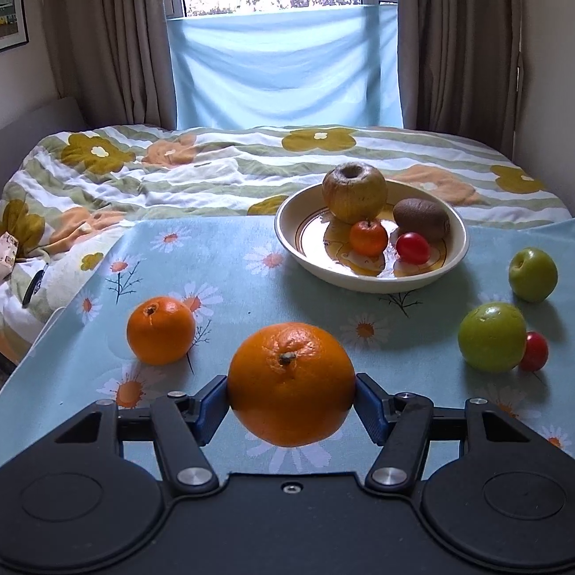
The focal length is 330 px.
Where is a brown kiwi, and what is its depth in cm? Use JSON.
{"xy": [413, 214], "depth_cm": 31.8}
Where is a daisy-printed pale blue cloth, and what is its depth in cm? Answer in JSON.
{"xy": [229, 268], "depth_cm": 33.2}
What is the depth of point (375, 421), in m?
0.107
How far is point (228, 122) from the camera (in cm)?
146.3
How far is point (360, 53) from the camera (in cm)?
116.7
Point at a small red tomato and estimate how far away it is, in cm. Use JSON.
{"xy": [411, 246], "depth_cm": 29.3}
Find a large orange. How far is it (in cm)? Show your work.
Position in the image: (291, 376)
Opposite edges: (227, 385), (354, 385)
Span in pixels = 354 - 227 = 127 px
Real span ~ 5.3 cm
Distance = focal length * real span / span in pixels = 330 * 5.3 / 127 = 13.8 cm
